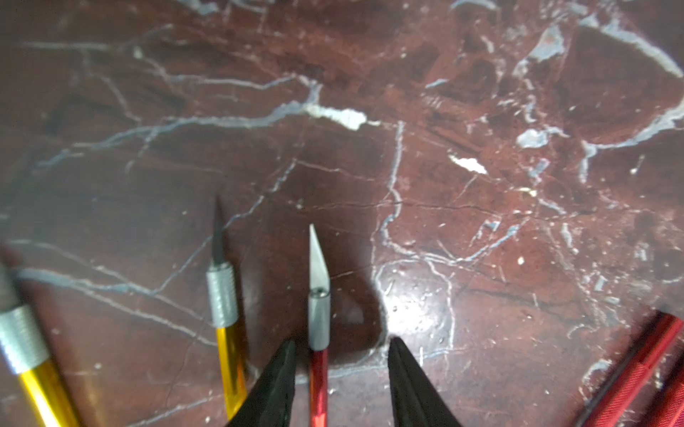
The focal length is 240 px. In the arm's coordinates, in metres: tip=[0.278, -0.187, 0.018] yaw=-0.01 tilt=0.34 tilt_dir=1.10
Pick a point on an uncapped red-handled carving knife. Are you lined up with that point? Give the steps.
Uncapped red-handled carving knife: at (317, 321)
Spot straight below the gripper: (339, 341)
Gap right in the image ≈ -0.009 m
Gap up in the image ≈ 0.014 m
Image right, in the arm's axes = (cos(yaw), sin(yaw)) = (cos(-0.01), sin(-0.01)) = (1.000, -0.010)
Image up, in the arm's axes = (-sin(yaw), cos(yaw)) = (0.010, 1.000)
Move = gap right · image right + gap up · image up = -0.009 · (1.000, -0.010) + 0.014 · (0.010, 1.000) = (-0.009, 0.014) m
New position = tip + move = (0.278, -0.187) + (-0.009, 0.014) = (0.269, -0.173) m
Length of the move = √((-0.009)² + 0.014²) = 0.017 m
Lined up (within 0.02 m)? 0.017 < 0.02, so yes
